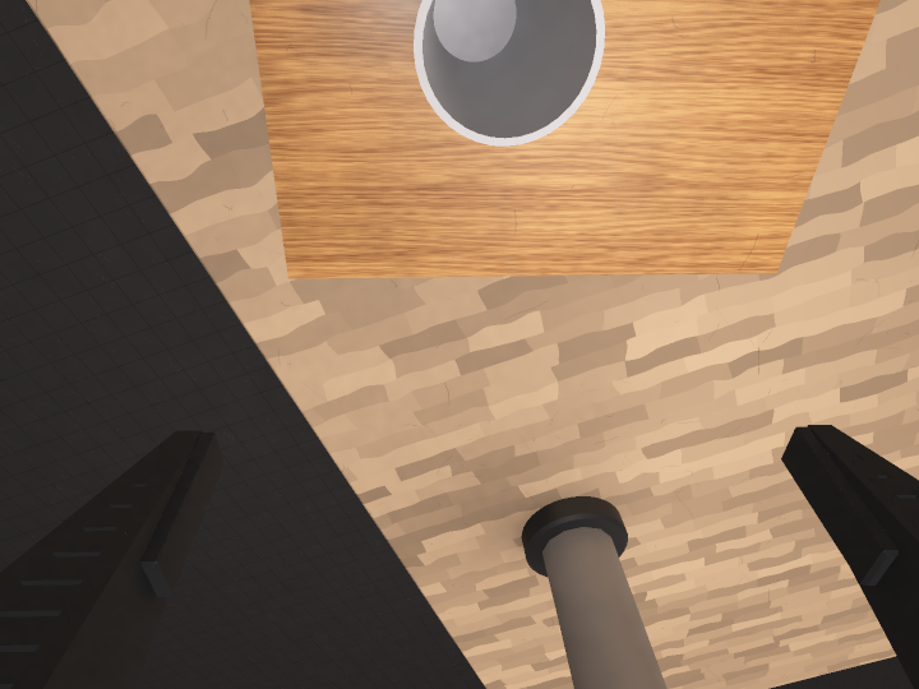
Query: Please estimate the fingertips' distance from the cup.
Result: The fingertips are 0.238 m from the cup.
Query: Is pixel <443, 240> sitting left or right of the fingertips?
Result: left
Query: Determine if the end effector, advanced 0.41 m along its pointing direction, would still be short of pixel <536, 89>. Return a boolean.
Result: False
